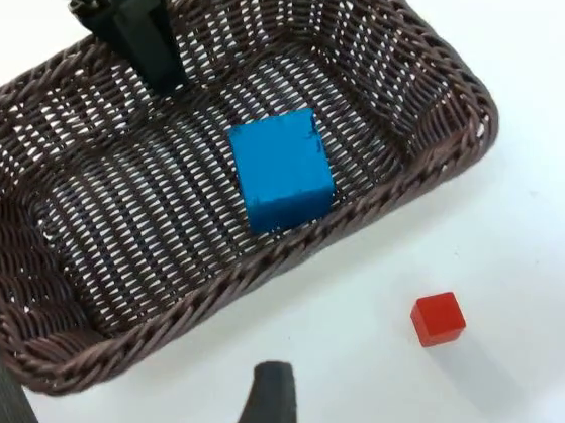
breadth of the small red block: 3.7 cm
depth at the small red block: 44.7 cm
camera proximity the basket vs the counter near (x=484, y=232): the basket
